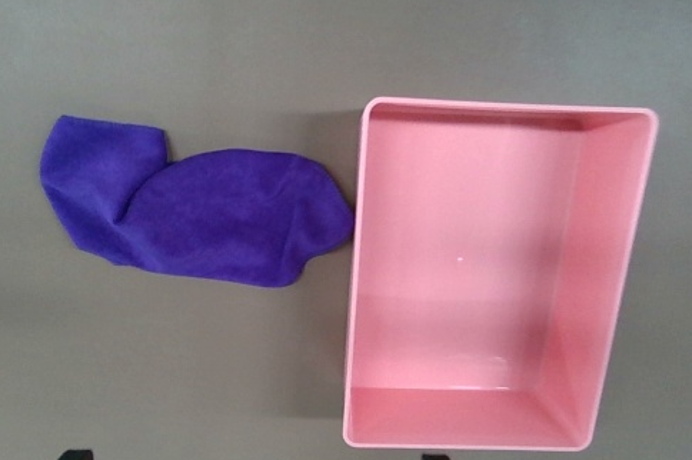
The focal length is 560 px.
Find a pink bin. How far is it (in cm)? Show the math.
Position in the image: (498, 210)
Endpoints: (354, 268), (622, 285)
Span in the image = sqrt((622 - 354)**2 + (285 - 268)**2) = 269 px
Physical span ~ 24.8 cm
Distance = focal length * physical span / span in the image = 560 * 24.8 / 269 = 51.6 cm
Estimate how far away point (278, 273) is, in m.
0.574
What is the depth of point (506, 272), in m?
0.584
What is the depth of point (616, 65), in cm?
52.8
